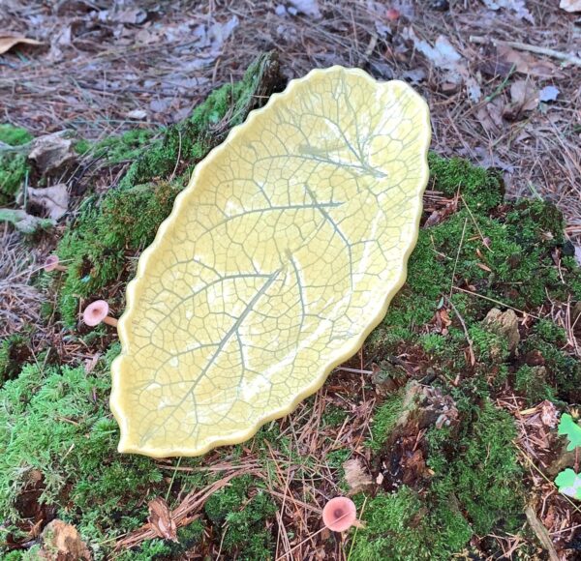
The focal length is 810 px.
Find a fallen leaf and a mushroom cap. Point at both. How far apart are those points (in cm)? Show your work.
Fallen leaf: pixel (447, 63), depth ~ 58.7 cm
Mushroom cap: pixel (339, 514), depth ~ 35.8 cm
Gap in the image plane ~ 27.8 cm
Depth gap = 58.7 - 35.8 = 22.9 cm
Distance = sqrt(gap in the image plane**2 + depth gap**2) = sqrt(27.8**2 + 22.9**2) = 36.0 cm
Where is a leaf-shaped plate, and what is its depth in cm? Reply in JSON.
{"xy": [270, 264], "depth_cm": 40.2}
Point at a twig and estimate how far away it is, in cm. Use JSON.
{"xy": [496, 302], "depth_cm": 41.5}
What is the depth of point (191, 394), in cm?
36.8
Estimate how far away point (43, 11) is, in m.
0.652
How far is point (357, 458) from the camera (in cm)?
37.6
